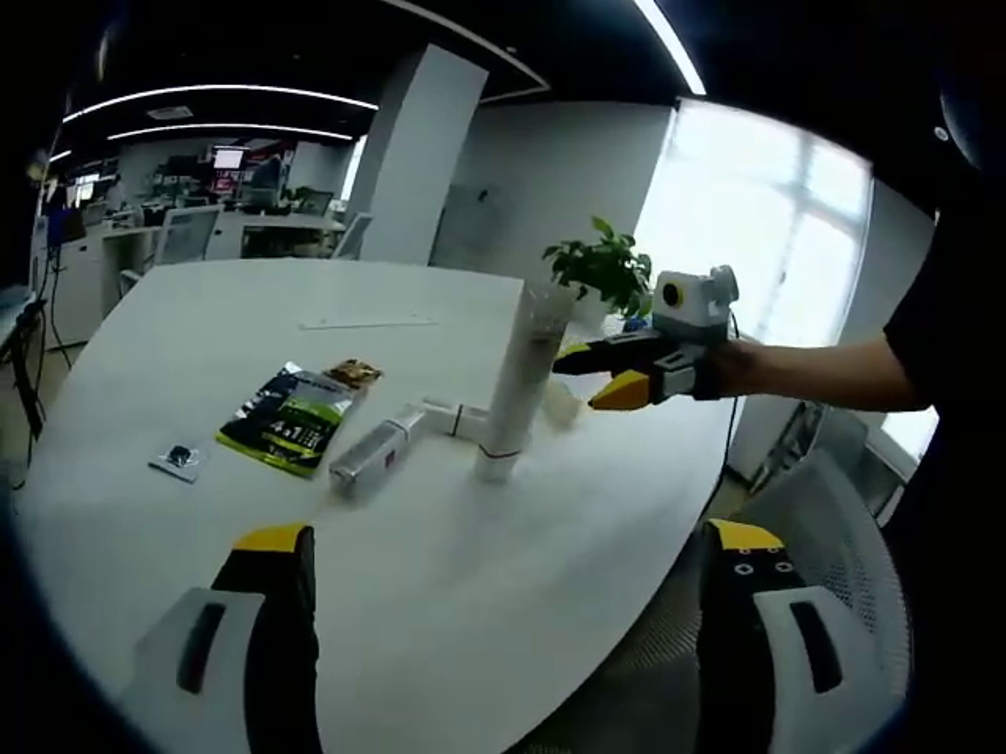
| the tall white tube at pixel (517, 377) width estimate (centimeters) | 4 |
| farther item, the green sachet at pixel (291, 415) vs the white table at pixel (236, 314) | white table |
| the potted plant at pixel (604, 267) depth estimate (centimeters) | 99 |
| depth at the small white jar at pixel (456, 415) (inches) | 14 |
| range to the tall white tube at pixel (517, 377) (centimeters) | 26 |
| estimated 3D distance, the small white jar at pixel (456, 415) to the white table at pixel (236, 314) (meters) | 0.46 |
